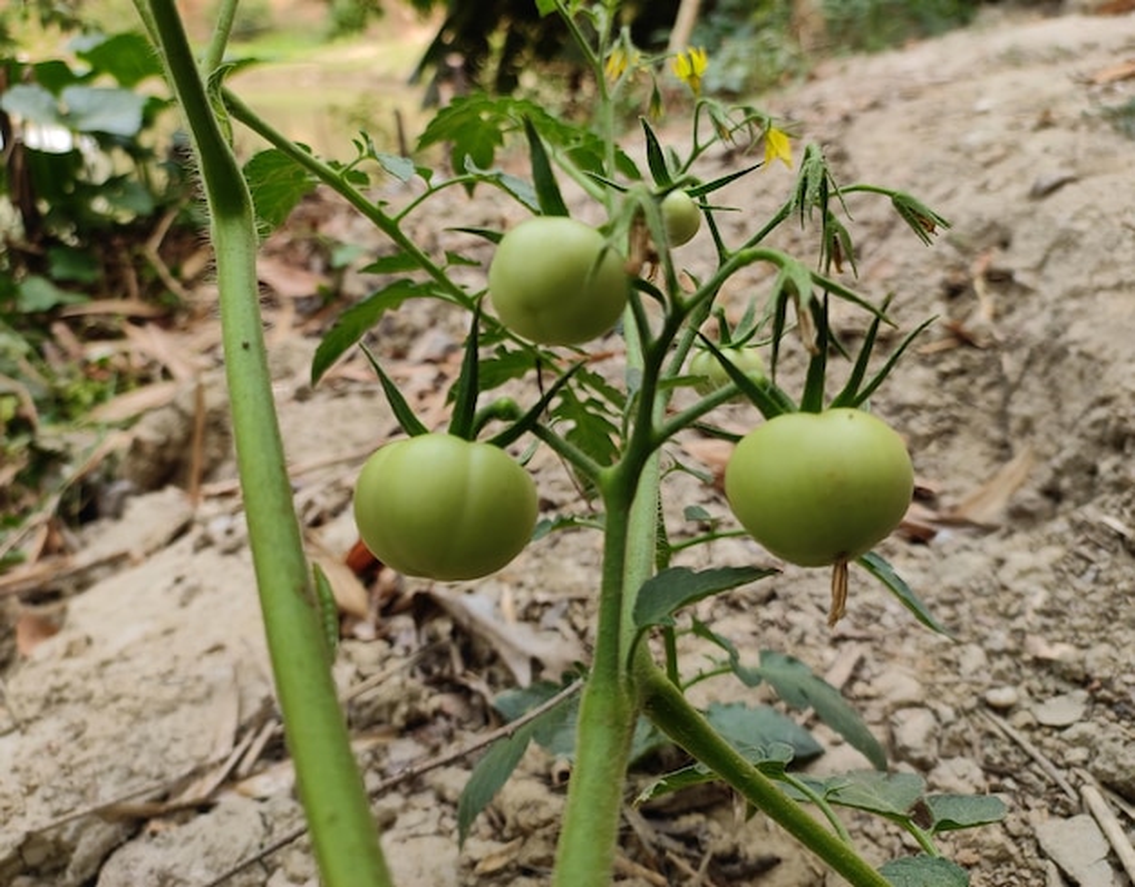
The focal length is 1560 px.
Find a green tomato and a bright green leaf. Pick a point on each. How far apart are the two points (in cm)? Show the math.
Green tomato: at (445, 506), depth ≈ 41.2 cm
Bright green leaf: at (686, 590), depth ≈ 41.0 cm
Gap across the image ≈ 6.7 cm
Depth gap = 41.2 - 41.0 = 0.2 cm
Distance = √(gap across the image² + depth gap²) = √(6.7² + 0.2²) = 6.7 cm
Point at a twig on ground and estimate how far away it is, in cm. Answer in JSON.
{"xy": [1034, 755], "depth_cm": 60.1}
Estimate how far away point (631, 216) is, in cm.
38.9
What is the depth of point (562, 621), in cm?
71.5
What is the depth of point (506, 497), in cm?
41.7
